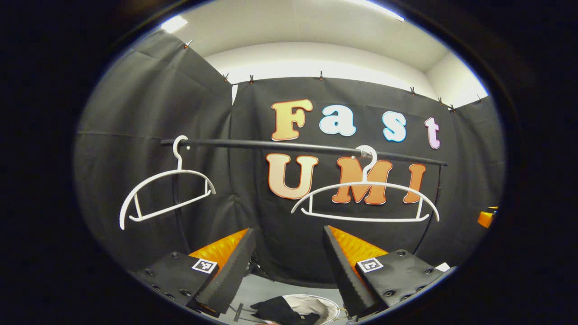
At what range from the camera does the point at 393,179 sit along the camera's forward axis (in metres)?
0.70

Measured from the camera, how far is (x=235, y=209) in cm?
91.2

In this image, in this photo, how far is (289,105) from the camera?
91.9 cm

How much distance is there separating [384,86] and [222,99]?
121.0 cm

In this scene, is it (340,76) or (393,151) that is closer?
(393,151)

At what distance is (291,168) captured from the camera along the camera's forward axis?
34.78 inches

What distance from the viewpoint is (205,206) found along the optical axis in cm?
73.5

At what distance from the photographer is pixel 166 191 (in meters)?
0.49

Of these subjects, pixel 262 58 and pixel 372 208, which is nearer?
pixel 372 208

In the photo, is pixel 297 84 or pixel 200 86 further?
pixel 297 84

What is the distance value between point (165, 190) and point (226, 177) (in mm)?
428

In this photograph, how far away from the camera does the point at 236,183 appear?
927 mm

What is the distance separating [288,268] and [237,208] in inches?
30.55

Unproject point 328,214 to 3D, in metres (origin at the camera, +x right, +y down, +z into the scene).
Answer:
(0.257, 0.366, 0.857)

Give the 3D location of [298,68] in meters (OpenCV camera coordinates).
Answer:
(0.087, -0.915, 0.959)

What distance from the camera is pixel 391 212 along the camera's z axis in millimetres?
707

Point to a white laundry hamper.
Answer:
(316,304)

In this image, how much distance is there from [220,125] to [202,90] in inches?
12.68
